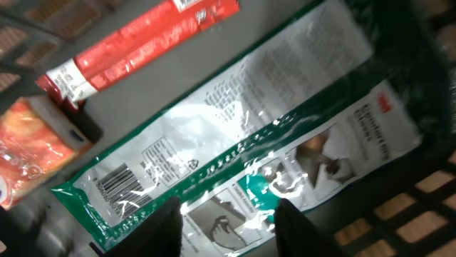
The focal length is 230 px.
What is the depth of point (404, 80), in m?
0.162
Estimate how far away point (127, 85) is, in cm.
17.7
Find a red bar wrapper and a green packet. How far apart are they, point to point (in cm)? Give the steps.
Red bar wrapper: at (178, 18), depth ≈ 16.3 cm
Green packet: at (300, 103), depth ≈ 16.2 cm
Offset across the image ≈ 10.5 cm
Depth offset = 16.3 − 16.2 = 0.1 cm
Straight-line distance = √(offset across the image² + depth offset²) = √(10.5² + 0.1²) = 10.5 cm
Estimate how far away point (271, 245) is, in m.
0.191
